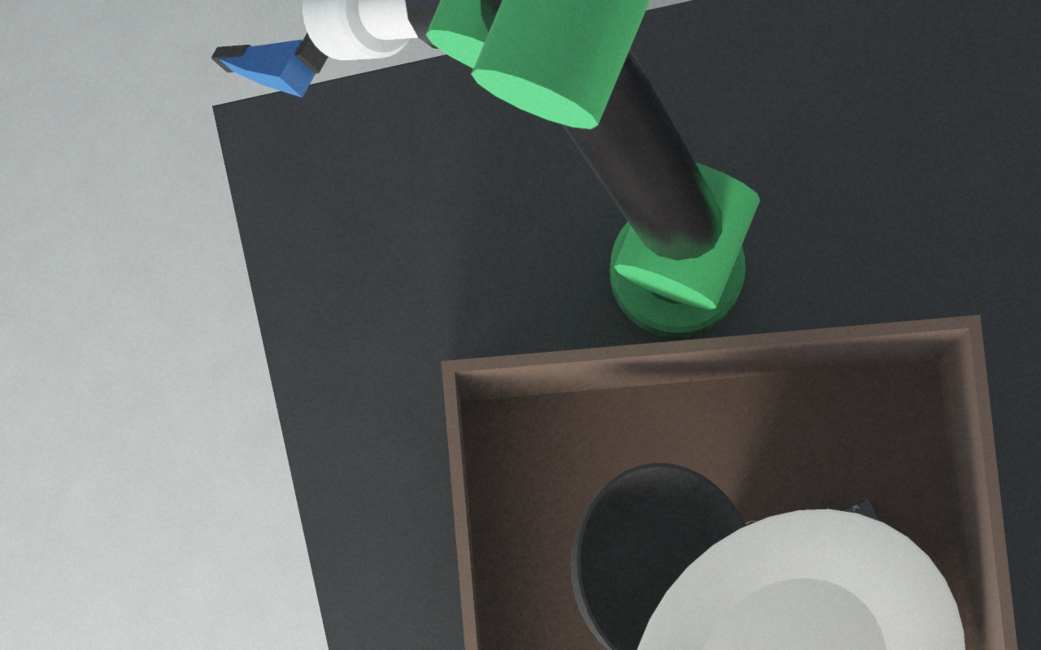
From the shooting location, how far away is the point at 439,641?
2.289 m

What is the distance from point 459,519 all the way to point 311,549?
0.209 metres

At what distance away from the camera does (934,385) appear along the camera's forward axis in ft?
7.598

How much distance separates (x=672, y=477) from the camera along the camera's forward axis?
2.175m

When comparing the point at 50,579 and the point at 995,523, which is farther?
the point at 50,579

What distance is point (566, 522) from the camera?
2300 millimetres

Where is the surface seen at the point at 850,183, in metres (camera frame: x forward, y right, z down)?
(2.345, 0.265, -0.114)

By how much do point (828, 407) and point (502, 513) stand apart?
0.272m

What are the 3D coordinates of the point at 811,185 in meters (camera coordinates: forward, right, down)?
(2.345, 0.234, -0.112)

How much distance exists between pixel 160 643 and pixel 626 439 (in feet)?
3.135

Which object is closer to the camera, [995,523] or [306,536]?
[995,523]

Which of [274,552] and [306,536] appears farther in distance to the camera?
[274,552]

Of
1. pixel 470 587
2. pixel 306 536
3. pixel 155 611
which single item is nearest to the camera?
pixel 470 587

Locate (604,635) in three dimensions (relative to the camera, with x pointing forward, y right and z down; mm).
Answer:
(2102, 61, 224)

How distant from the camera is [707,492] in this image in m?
2.183

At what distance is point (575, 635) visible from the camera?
7.502ft

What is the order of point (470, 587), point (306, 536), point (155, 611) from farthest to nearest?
point (155, 611)
point (306, 536)
point (470, 587)

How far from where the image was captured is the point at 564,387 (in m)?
2.291

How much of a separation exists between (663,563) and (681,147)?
1.251ft

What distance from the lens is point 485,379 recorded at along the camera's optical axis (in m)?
2.205

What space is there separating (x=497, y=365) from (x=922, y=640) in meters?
0.377

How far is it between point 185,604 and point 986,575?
1.182 metres

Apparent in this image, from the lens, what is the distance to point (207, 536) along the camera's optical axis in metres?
3.123
